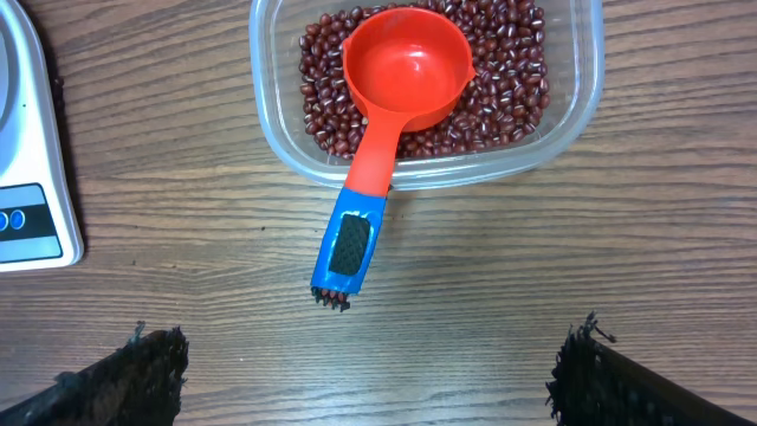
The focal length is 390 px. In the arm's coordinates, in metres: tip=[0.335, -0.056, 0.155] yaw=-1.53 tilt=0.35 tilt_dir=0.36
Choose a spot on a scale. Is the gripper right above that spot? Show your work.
Scale: pixel (40, 237)
Spot straight below the gripper: (404, 240)
Gap right in the image ≈ -0.261 m
Gap up in the image ≈ -0.001 m
Image right, in the arm's axes = (cos(yaw), sin(yaw)) = (cos(-1.53), sin(-1.53)) = (0.041, -0.999)
Image up, in the arm's axes = (-sin(yaw), cos(yaw)) = (0.999, 0.041)
Move = gap right * image right + gap up * image up = -0.261 * (0.041, -0.999) + (-0.001) * (0.999, 0.041) = (-0.012, 0.261) m
New position = tip + move = (0.335, -0.056) + (-0.012, 0.261) = (0.323, 0.205) m
Length of the move = sqrt((-0.012)^2 + 0.261^2) = 0.261 m
Lined up (within 0.02 m)? 0.261 >= 0.02, so no
